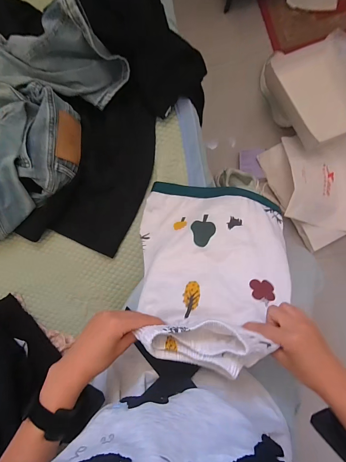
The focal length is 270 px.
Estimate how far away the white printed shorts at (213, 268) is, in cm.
43.2
